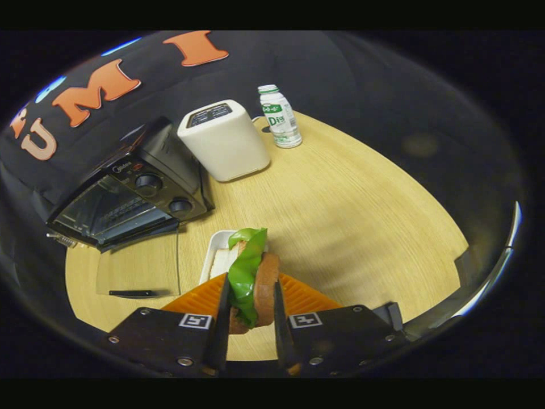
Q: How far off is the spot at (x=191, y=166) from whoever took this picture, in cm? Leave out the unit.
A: 31.7
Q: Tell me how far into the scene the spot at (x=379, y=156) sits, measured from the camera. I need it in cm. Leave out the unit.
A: 33.4
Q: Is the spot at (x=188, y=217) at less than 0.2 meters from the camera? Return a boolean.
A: False
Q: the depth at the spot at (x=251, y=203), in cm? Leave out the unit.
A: 33.1
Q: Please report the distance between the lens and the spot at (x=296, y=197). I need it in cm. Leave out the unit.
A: 31.4
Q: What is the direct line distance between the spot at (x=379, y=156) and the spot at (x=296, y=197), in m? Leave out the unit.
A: 0.214
